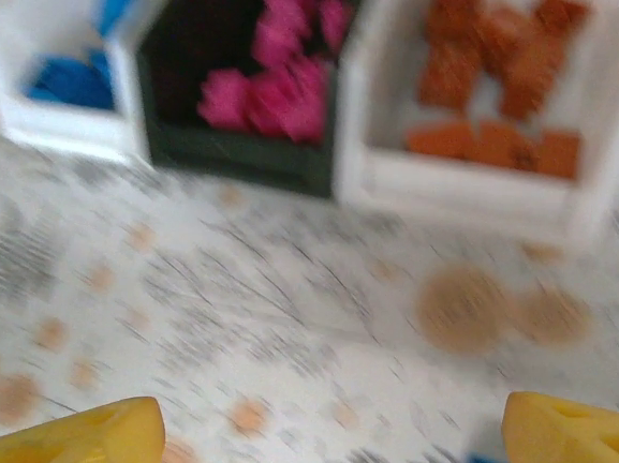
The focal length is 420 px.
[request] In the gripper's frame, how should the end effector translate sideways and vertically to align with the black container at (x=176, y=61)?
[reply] 87 mm to the left; 72 mm up
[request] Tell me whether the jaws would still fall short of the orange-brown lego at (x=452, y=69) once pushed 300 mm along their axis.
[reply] no
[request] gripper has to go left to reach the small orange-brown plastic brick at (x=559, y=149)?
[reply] no
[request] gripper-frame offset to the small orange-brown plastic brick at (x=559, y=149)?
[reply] 109 mm to the right; 35 mm up; 129 mm forward
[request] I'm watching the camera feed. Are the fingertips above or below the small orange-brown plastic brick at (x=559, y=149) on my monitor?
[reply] below
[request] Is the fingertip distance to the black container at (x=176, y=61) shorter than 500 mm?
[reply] yes
